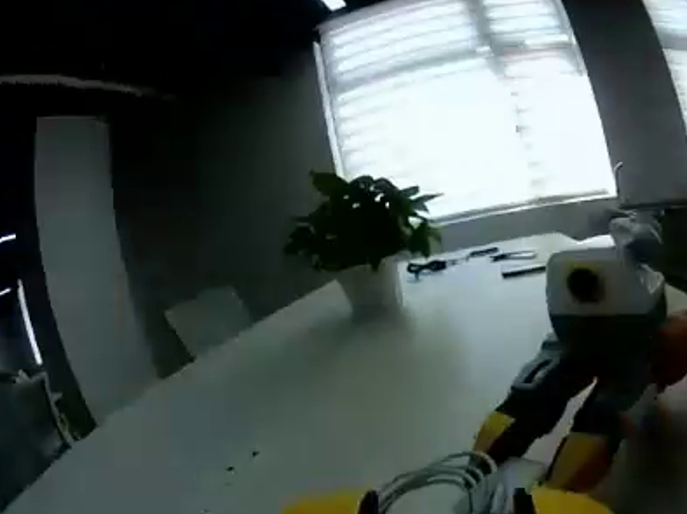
In this picture, how far from the camera is point (150,480)?
0.36 metres
In this picture, how far from the camera is point (506,115)?
2.06 metres
In this picture, how far from the camera is point (217,185)?
2.75 metres
In this picture, how far from the camera is point (436,25)?
2.14 metres
In this picture, how far from the camera is point (335,110)?
2.47 metres
